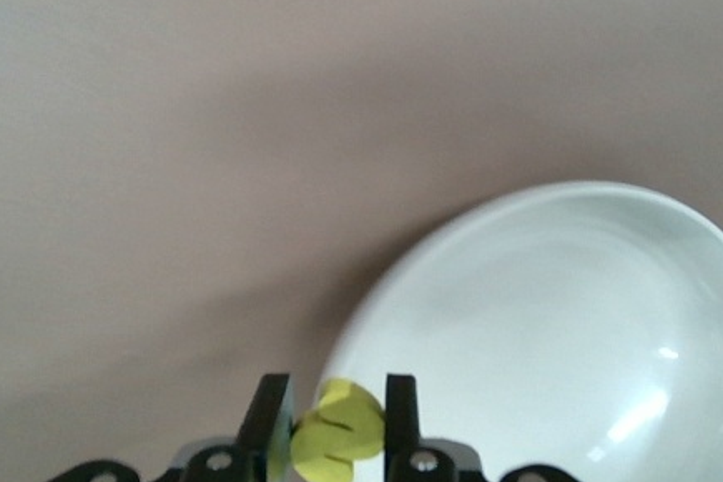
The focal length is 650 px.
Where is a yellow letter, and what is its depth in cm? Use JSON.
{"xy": [339, 436], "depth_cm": 15.8}
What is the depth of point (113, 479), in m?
0.111
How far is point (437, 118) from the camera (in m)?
0.243
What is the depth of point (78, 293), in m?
0.226
